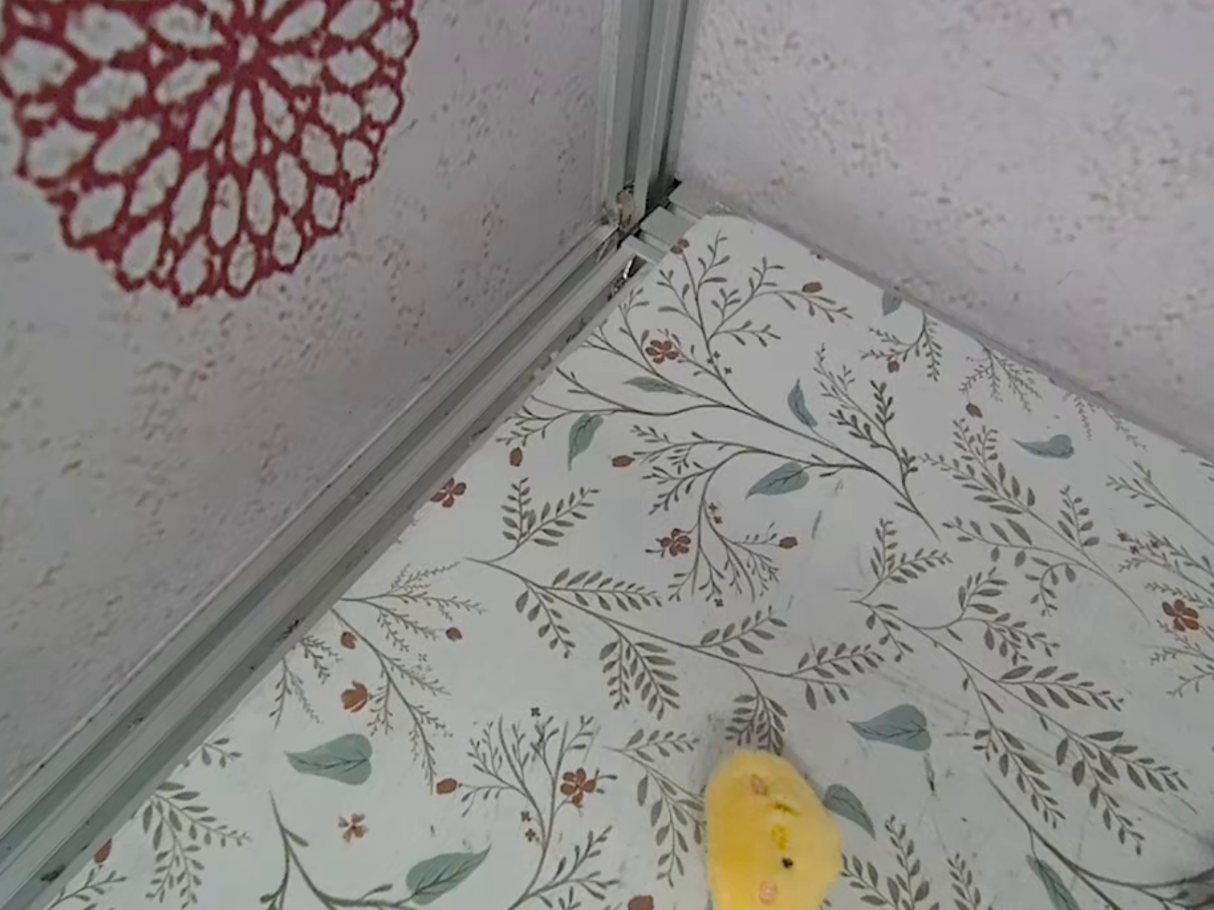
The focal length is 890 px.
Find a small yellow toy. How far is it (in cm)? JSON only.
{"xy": [770, 829], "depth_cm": 31.2}
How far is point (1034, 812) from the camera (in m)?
0.34
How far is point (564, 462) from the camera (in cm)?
41.9
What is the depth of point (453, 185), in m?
0.44
